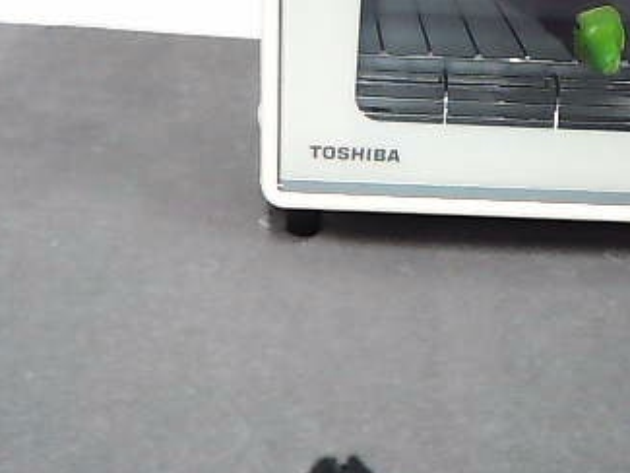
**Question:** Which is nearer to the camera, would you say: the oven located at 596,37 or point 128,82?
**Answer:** the oven located at 596,37

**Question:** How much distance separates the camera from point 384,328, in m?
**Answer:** approx. 0.376m

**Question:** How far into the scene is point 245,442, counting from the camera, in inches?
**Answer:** approx. 12.2in

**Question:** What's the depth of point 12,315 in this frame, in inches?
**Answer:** approx. 14.8in

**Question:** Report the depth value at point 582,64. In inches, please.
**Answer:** approx. 15.3in

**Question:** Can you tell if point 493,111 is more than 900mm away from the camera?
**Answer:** no

